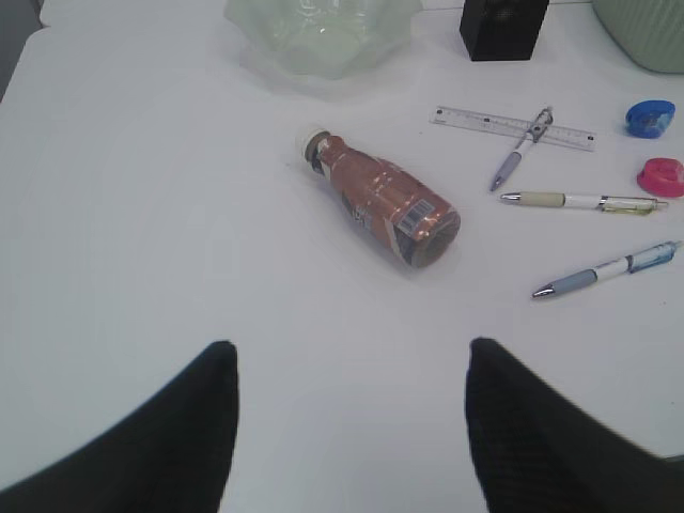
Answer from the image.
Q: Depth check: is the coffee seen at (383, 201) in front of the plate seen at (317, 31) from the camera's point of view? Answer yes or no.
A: yes
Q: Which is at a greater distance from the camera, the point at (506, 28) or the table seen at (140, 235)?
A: the point at (506, 28)
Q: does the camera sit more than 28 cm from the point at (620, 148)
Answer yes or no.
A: yes
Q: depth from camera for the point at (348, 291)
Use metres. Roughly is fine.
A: 0.42 m
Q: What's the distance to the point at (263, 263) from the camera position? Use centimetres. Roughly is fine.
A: 43 cm
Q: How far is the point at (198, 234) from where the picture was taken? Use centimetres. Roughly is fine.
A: 45 cm
